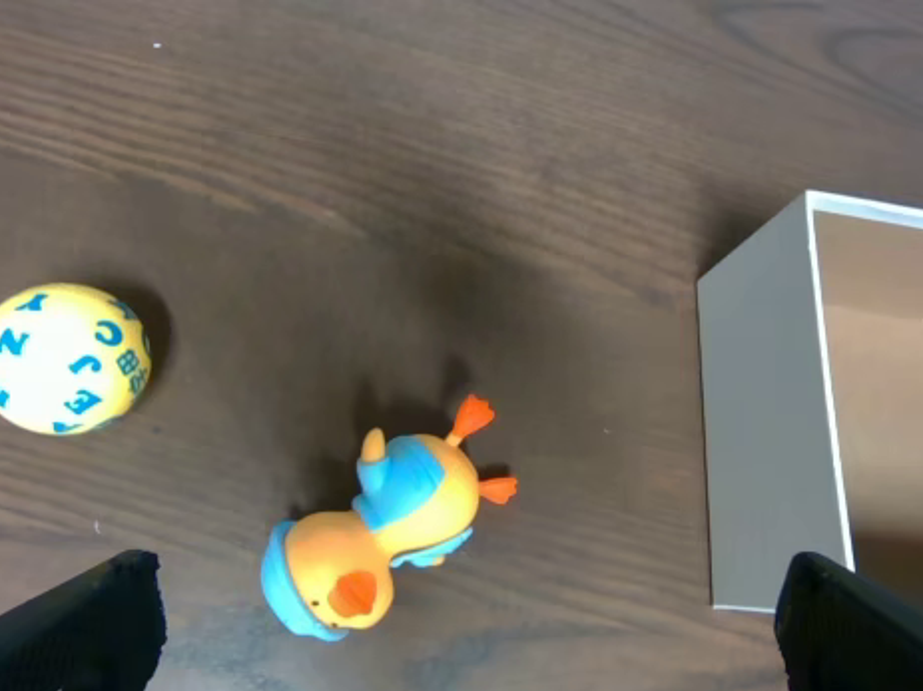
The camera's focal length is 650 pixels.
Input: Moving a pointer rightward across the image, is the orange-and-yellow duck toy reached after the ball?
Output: yes
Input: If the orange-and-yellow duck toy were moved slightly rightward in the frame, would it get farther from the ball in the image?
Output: yes
